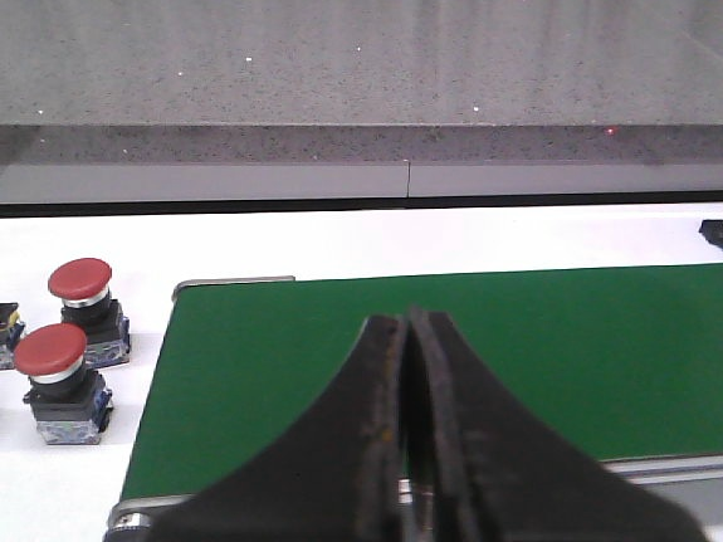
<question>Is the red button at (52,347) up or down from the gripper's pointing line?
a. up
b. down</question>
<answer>b</answer>
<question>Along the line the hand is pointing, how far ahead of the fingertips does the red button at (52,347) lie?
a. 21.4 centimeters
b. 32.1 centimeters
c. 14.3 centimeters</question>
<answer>a</answer>
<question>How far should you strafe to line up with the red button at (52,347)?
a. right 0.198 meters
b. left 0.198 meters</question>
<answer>b</answer>
